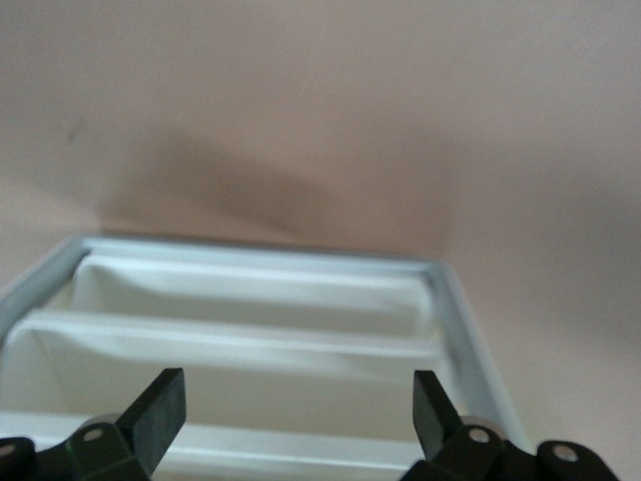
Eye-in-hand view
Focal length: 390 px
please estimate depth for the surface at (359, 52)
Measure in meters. around 0.223 m
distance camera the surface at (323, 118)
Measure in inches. around 9.6 in
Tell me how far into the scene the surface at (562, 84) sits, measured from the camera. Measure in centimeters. around 22.4 cm
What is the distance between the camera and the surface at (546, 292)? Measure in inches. around 11.9 in
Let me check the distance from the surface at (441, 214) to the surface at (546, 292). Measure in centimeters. around 11.3 cm
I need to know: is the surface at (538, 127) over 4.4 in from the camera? yes
